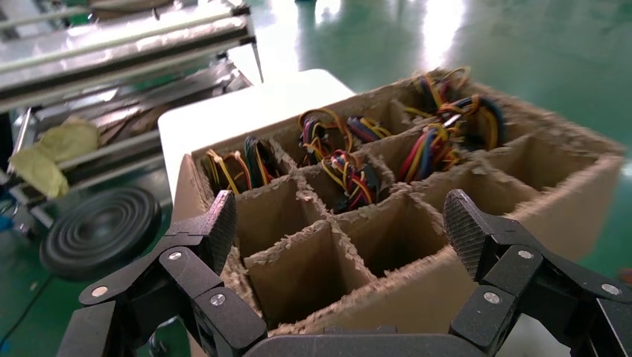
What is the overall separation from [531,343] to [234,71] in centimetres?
186.3

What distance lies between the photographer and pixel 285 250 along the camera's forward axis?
29.7cm

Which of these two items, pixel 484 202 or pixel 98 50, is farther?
pixel 98 50

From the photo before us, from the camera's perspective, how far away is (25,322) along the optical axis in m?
1.310

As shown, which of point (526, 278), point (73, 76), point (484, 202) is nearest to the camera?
point (526, 278)

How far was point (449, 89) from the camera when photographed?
465mm

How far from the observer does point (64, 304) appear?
53.34 inches

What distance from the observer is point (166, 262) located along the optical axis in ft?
0.318

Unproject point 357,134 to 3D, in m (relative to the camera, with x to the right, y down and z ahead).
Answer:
(0.050, -0.060, 0.415)

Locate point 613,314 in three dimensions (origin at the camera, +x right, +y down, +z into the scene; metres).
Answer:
(0.073, 0.033, 0.080)

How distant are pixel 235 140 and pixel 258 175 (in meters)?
0.071

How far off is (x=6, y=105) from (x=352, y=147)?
125.9cm

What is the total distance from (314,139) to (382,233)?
0.431 feet

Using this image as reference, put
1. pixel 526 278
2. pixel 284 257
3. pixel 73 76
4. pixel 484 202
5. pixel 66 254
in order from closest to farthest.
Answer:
pixel 526 278, pixel 284 257, pixel 484 202, pixel 66 254, pixel 73 76

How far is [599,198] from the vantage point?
324mm

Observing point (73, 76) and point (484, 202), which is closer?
point (484, 202)

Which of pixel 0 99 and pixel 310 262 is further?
pixel 0 99

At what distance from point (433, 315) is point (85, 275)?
90.5 cm

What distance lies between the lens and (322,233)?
1.022ft

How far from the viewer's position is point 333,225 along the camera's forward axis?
30.9cm

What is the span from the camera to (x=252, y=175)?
0.365 metres

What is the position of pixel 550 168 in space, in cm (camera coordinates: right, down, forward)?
(27.7, -1.6, 38.4)

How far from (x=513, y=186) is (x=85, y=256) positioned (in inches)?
38.94
